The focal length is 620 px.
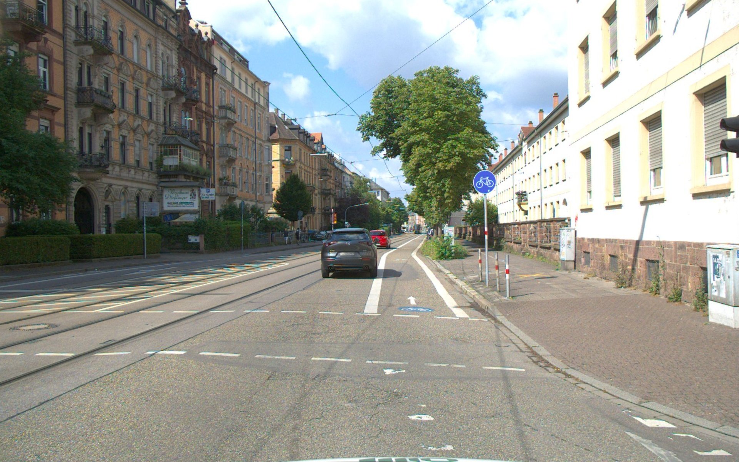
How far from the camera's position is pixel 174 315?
446 inches

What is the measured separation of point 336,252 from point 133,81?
109ft

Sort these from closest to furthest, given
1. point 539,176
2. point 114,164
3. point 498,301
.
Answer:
point 498,301, point 114,164, point 539,176

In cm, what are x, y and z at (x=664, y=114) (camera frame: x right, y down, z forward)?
(570, -215, 1195)

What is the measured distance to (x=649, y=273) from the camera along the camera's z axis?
13006 mm

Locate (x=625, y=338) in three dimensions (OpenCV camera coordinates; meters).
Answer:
(3.48, 1.40, 8.45)

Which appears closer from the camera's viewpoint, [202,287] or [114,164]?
[202,287]

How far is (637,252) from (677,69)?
13.4ft

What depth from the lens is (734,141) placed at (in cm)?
806

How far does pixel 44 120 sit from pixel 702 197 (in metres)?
35.0

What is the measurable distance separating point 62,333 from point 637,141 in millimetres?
11820

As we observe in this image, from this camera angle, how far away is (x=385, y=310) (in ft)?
38.8

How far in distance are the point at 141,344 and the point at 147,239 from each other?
28.2m

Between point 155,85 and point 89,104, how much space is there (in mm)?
11589

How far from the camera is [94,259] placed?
99.5 ft

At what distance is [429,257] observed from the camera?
31.9 meters

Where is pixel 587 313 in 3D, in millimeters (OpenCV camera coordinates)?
(3681, 1337, 10503)

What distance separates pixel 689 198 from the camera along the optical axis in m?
10.9

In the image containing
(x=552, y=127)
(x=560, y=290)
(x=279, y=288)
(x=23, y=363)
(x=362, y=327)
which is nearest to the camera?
(x=23, y=363)

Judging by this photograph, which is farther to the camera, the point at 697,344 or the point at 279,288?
the point at 279,288

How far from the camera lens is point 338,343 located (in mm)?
8414

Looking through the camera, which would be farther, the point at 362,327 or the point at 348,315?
the point at 348,315

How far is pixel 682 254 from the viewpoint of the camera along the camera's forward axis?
11177mm
